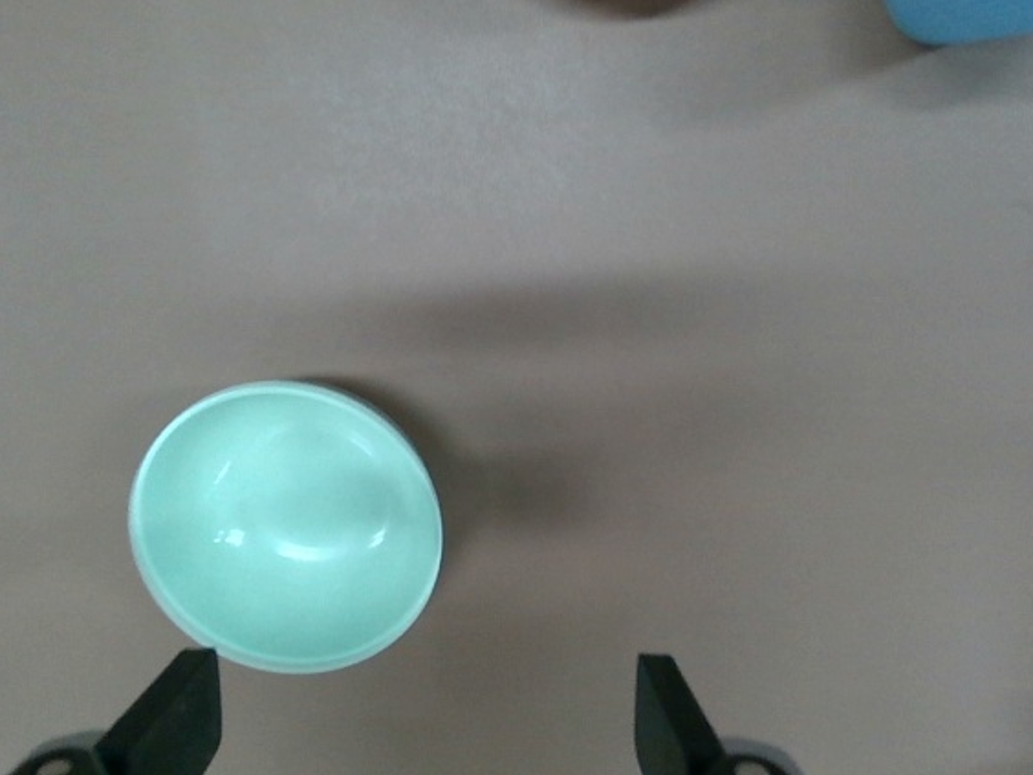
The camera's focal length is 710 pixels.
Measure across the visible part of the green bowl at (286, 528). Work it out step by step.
Real size ≈ 13.8 cm
Edges: (130, 526), (440, 526)
Size in pixels = 440 − 130 = 310 px
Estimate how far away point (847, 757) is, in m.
0.398
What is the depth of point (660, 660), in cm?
14.1
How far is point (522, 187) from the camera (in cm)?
31.6
